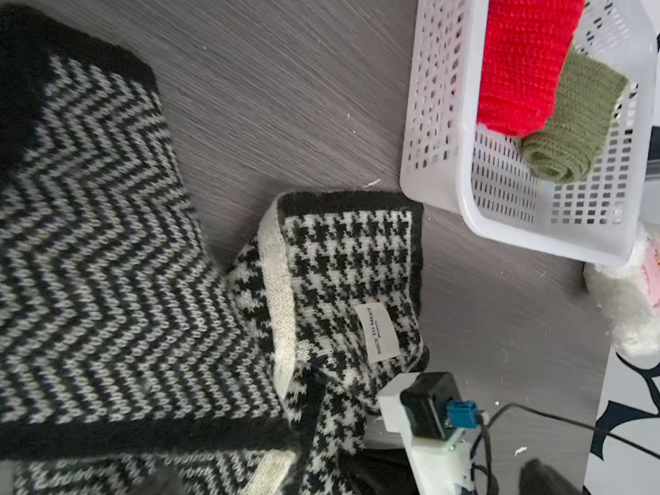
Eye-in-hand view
Nudging the green roll at (561, 149) sideways with fingers on its left side in the camera's view: away from the gripper or toward the gripper?

Away from the gripper

For the shortest reach from an image edge to the white basket at (464, 169), should the arm enter from the right or left edge?

Right

